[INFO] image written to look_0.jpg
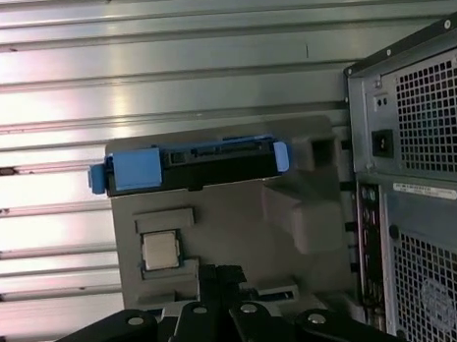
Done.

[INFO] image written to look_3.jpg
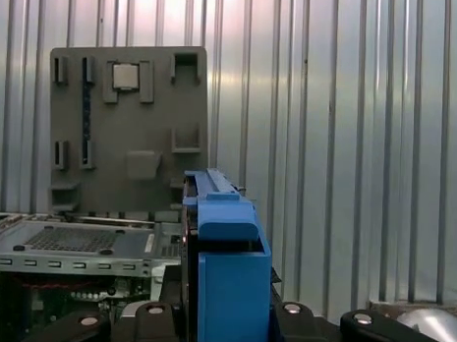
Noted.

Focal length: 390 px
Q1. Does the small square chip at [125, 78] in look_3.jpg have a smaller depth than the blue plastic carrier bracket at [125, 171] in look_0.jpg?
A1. no

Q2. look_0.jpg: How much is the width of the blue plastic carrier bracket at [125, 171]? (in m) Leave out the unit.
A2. 0.026

